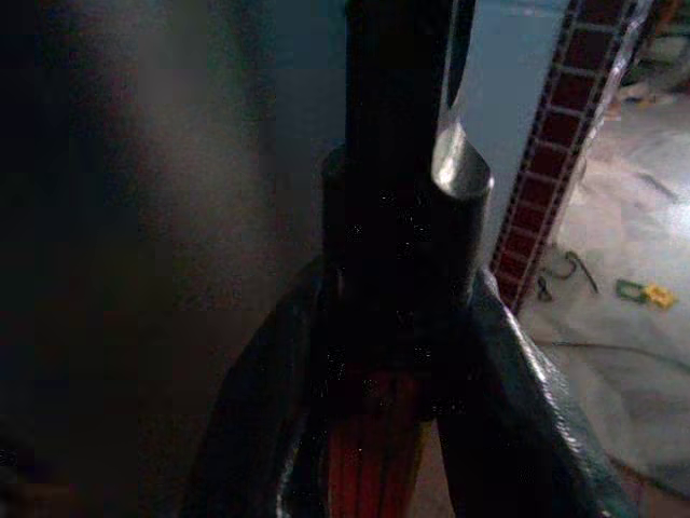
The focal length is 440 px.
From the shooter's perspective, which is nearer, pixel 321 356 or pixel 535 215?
pixel 321 356

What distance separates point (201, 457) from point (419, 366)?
0.116ft

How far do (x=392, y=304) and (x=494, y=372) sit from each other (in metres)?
0.017

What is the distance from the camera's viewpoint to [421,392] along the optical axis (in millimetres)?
76

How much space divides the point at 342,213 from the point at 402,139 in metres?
0.013

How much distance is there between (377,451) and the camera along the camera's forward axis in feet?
0.284

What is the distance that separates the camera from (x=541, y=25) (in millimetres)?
524

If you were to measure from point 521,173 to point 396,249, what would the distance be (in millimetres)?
629

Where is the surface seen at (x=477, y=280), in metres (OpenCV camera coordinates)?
(0.022, 0.004, 0.076)

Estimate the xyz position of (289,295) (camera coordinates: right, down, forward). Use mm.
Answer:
(-10, 7, 78)

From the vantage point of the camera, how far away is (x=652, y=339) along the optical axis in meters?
1.021

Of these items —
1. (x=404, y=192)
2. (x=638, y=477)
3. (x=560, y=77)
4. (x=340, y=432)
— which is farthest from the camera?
(x=638, y=477)

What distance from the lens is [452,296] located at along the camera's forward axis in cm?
6.6

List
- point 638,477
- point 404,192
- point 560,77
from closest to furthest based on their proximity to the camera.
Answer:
point 404,192
point 560,77
point 638,477

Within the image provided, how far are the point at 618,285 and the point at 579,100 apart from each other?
80.8 centimetres

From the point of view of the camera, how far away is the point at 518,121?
0.600 meters

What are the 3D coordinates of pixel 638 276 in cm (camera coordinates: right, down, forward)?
(78.6, 5.2, 119.0)

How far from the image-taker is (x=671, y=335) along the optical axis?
3.380ft

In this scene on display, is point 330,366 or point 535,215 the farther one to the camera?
point 535,215

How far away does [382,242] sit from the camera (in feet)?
0.206

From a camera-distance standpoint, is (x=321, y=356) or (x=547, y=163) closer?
(x=321, y=356)

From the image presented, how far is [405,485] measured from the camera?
0.094 metres

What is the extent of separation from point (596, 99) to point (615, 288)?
79.8cm
